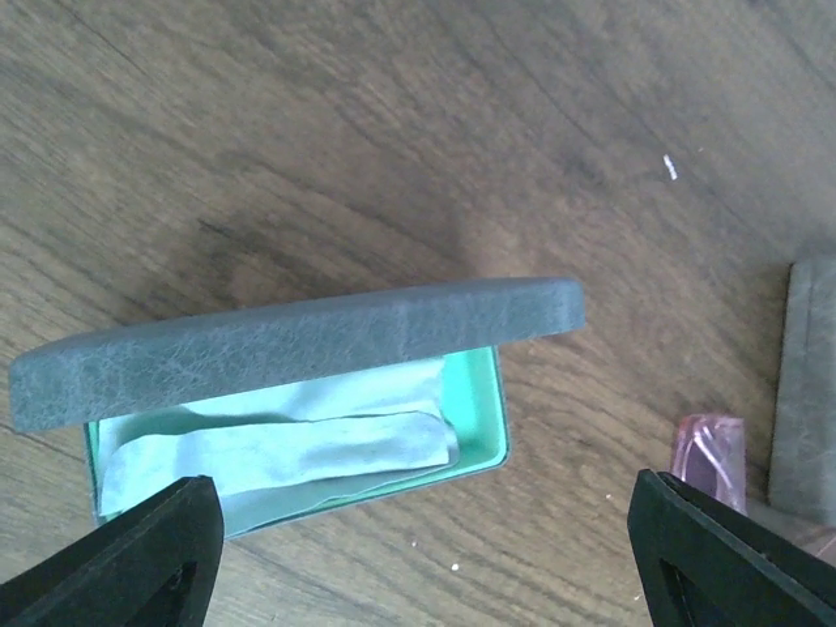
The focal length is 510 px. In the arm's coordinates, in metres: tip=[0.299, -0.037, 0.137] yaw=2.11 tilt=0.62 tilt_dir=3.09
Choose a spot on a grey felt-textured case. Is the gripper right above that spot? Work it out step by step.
Grey felt-textured case: pixel (99, 375)
Going straight down, the gripper lands at: (316, 423)
Gap right in the image: about -0.063 m
Gap up in the image: about 0.024 m
Image right, in the arm's axes = (cos(yaw), sin(yaw)) = (cos(2.11), sin(2.11)) = (-0.513, 0.858)
Image up, in the arm's axes = (-sin(yaw), cos(yaw)) = (-0.858, -0.513)
Move = gap right * image right + gap up * image up = -0.063 * (-0.513, 0.858) + 0.024 * (-0.858, -0.513) = (0.012, -0.066) m
Goal = tip + move = (0.299, -0.037) + (0.012, -0.066) = (0.311, -0.103) m
Distance to move = sqrt(0.012^2 + (-0.066)^2) = 0.067 m
Lined up (within 0.02 m)? 0.067 >= 0.02, so no
